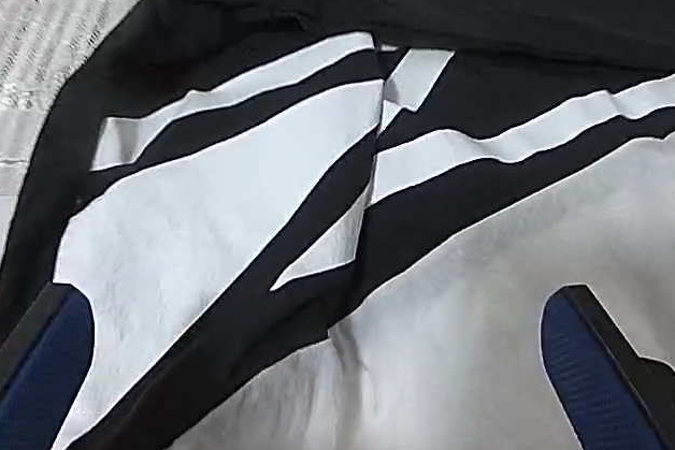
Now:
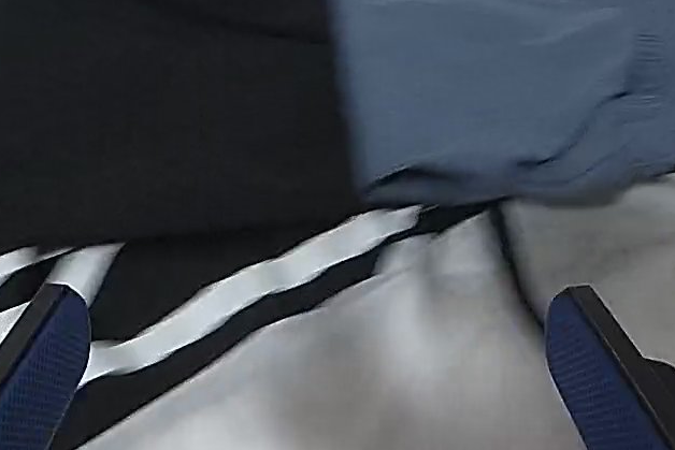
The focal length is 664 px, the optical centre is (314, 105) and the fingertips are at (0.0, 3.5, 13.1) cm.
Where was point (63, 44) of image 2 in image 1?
out of view
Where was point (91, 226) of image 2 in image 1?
[436, 26]
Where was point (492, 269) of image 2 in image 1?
out of view
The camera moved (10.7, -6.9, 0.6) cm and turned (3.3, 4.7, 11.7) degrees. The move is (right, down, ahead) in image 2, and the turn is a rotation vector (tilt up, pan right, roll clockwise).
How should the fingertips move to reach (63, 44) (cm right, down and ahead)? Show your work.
Same point in image 1: out of view, so can't triangulate
Estimated depth ~ 31.4 cm
Right of the camera ~ -12.5 cm
Down from the camera ~ -3.0 cm
Offset = (right, down, depth) - fingertips = (-12.5, -3.0, 31.4) - (0.0, 3.5, 13.1) = (-12.5, -6.5, 18.3) cm
Between the fingers? no
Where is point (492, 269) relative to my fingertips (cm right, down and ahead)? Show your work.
Same point in image 1: out of view, so can't triangulate
Estimated depth ~ 23.2 cm
Right of the camera ~ 6.5 cm
Down from the camera ~ 6.0 cm
Offset = (right, down, depth) - fingertips = (6.5, 6.0, 23.2) - (0.0, 3.5, 13.1) = (6.5, 2.5, 10.1) cm
Between the fingers? no
